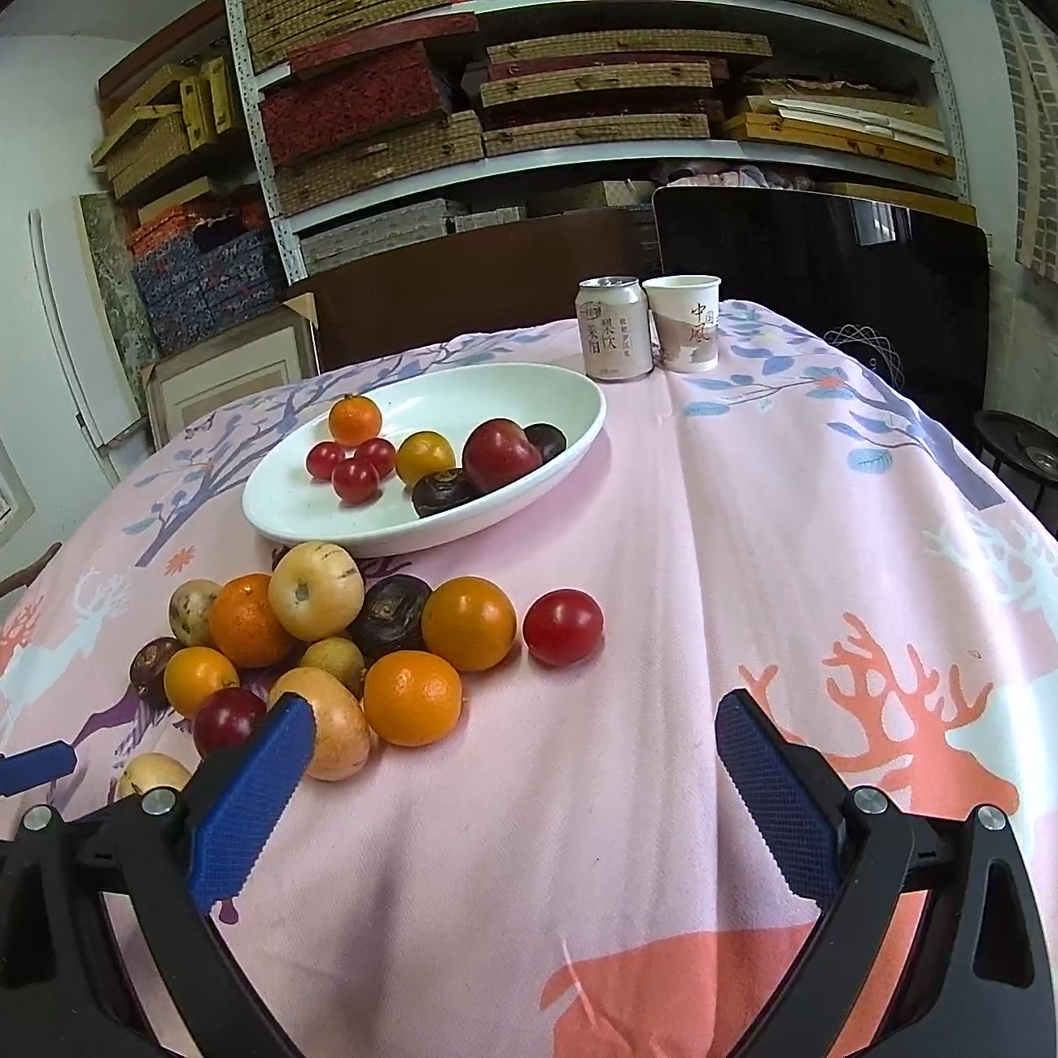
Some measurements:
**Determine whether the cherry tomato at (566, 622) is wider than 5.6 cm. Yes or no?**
no

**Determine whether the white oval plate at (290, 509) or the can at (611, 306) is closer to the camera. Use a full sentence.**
Between the white oval plate at (290, 509) and the can at (611, 306), the one closer to the camera is the white oval plate.

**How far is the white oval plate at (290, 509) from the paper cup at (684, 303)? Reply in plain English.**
Straight-line distance, the white oval plate at (290, 509) to the paper cup at (684, 303): 35.9 cm.

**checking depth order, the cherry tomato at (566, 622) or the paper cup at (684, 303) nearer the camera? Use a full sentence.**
Comparing the cherry tomato at (566, 622) and the paper cup at (684, 303), the smaller distance from the camera belongs to the cherry tomato.

